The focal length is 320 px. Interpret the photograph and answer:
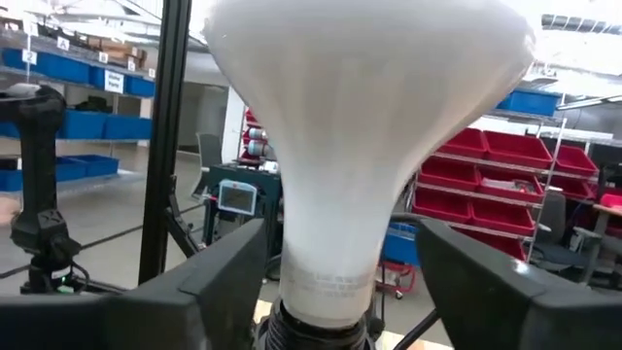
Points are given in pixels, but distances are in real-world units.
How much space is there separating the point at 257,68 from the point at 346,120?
0.03m

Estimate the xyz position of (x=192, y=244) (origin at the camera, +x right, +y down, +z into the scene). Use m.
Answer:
(-0.209, 0.119, 0.546)

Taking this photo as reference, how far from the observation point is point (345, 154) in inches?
3.49

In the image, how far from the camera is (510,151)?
2754mm

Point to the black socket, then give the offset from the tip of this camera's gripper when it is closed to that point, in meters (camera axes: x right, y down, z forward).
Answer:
[316, 332], offset (-0.009, 0.034, -0.004)

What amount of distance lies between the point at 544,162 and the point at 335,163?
322.3cm

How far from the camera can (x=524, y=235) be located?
2638 millimetres

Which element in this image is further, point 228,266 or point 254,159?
point 254,159

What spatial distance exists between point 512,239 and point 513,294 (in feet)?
10.61

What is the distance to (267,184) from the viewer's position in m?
2.20

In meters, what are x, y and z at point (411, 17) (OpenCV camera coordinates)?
(0.022, -0.035, 0.068)

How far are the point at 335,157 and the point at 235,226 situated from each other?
2331 millimetres

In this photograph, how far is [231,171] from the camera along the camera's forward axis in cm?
222.1

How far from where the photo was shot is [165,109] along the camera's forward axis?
517 mm

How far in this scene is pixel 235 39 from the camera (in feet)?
0.28

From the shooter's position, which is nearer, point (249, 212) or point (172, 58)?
point (172, 58)

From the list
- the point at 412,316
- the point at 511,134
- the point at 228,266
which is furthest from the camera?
the point at 511,134

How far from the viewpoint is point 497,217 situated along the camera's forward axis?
8.970 ft
